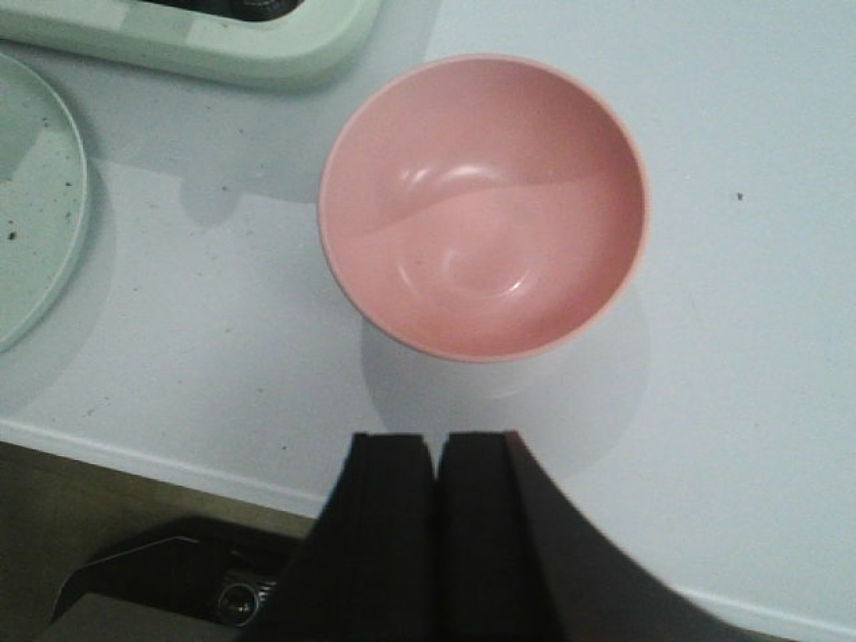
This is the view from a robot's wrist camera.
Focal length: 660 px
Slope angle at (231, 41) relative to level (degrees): 5
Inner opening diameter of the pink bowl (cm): 13
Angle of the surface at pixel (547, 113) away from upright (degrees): 23
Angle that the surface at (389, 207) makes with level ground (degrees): 47
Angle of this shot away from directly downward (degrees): 14
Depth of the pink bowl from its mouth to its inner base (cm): 5
